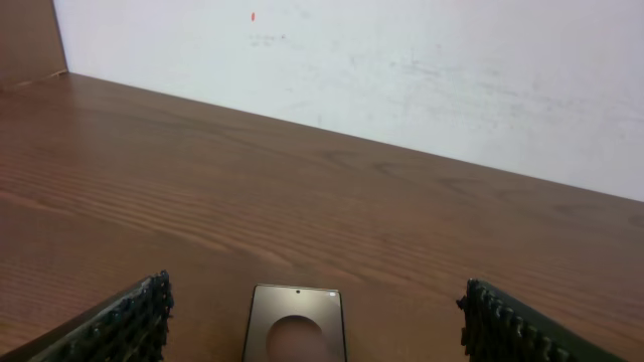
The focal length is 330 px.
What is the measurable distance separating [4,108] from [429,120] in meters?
0.658

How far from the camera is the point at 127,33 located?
0.567m

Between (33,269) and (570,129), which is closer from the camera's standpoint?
(33,269)

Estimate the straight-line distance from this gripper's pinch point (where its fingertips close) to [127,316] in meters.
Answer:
0.049

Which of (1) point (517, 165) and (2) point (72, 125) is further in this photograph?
(1) point (517, 165)

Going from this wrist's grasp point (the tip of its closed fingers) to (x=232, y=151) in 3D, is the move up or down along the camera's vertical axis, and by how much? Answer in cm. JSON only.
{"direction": "up", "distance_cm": 7.8}

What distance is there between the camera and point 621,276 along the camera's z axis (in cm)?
41.0

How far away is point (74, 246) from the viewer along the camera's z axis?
29.0 cm

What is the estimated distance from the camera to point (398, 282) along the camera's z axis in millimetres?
330

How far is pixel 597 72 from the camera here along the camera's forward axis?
1.736 ft

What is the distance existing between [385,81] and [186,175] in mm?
355

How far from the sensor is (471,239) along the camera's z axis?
0.412 m

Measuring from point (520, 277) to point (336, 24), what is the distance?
44.1 centimetres

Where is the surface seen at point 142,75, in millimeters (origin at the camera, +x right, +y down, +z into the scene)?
(-339, -196, 604)

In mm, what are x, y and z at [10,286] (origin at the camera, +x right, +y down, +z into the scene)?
(-241, 81, 249)

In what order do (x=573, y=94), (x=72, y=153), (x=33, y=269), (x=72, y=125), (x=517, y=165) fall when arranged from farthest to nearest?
(x=517, y=165), (x=573, y=94), (x=72, y=125), (x=72, y=153), (x=33, y=269)

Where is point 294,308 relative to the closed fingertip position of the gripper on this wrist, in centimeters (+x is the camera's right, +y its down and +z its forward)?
(-2.4, 7.2, 17.6)

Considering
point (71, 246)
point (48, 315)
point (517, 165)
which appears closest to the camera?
point (48, 315)

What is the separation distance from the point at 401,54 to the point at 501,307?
52.4cm

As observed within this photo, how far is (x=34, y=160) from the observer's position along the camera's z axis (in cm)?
37.9

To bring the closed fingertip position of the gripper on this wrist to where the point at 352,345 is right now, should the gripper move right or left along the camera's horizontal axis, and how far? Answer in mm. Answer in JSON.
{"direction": "right", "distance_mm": 24}

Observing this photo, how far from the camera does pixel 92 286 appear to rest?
262 mm

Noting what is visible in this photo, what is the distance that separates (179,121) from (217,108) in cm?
9.1

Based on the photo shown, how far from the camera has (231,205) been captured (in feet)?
1.249

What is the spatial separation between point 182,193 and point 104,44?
40.0 centimetres

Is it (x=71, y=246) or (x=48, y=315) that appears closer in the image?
(x=48, y=315)

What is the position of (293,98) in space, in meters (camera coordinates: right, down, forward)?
(-0.056, -0.150, 0.589)
